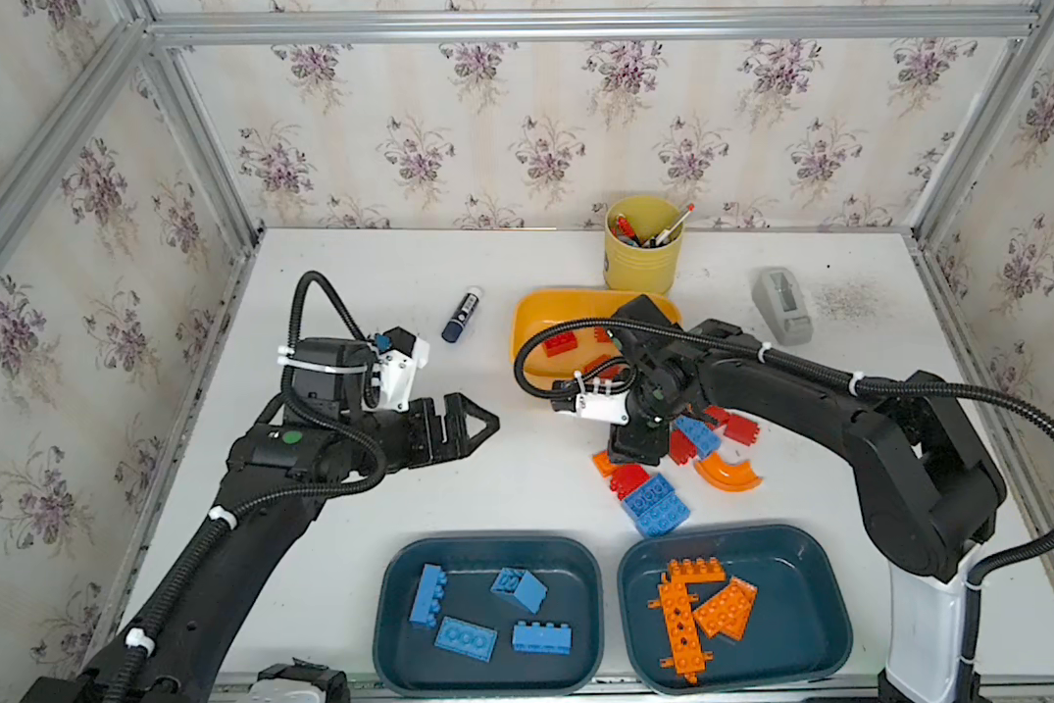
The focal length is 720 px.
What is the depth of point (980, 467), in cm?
54.1
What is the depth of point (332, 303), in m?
0.741
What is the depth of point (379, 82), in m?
1.060
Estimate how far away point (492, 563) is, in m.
0.855
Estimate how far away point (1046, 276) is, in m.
1.012
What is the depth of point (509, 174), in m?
1.188
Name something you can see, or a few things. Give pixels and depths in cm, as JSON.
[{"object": "blue lego brick", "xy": [453, 634], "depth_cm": 80.6}, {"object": "blue sloped lego brick", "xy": [525, 588], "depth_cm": 82.3}, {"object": "blue lego brick flat", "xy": [425, 607], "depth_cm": 80.2}, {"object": "yellow pen cup", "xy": [644, 234], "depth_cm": 110.1}, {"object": "blue glue stick", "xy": [462, 312], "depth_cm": 109.9}, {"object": "grey stapler", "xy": [776, 289], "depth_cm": 111.7}]
